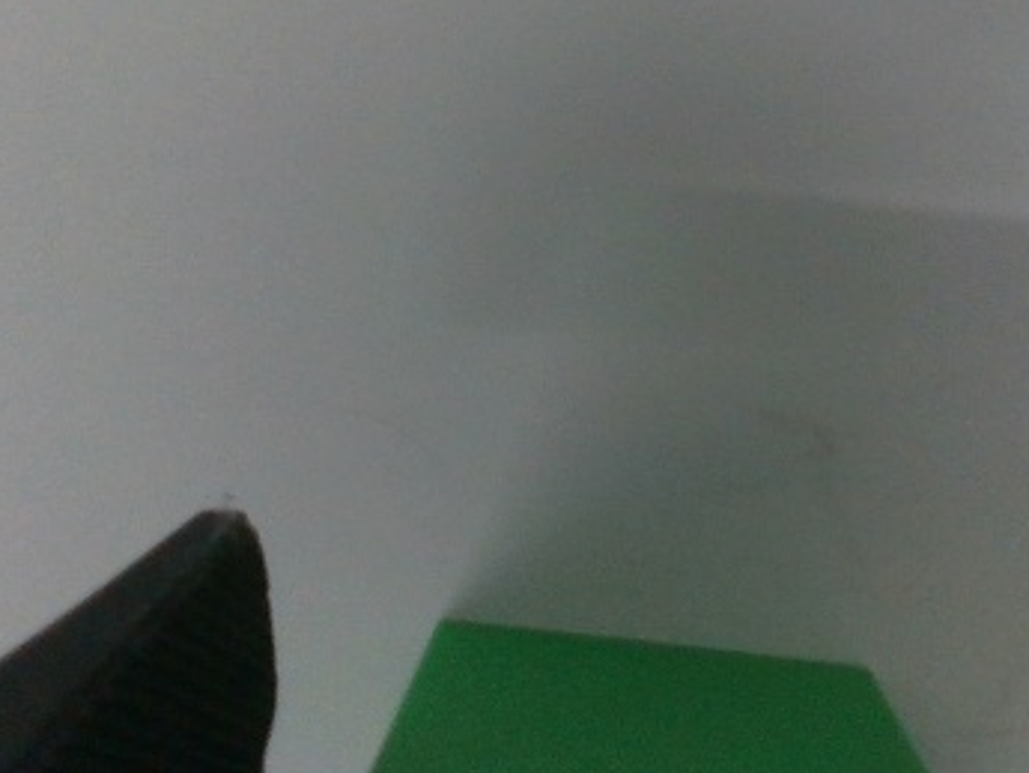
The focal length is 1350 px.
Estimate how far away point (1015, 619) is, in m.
0.150
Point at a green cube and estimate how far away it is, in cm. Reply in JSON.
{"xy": [663, 732], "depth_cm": 14.4}
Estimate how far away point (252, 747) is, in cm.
11.5
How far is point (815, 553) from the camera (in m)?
0.149
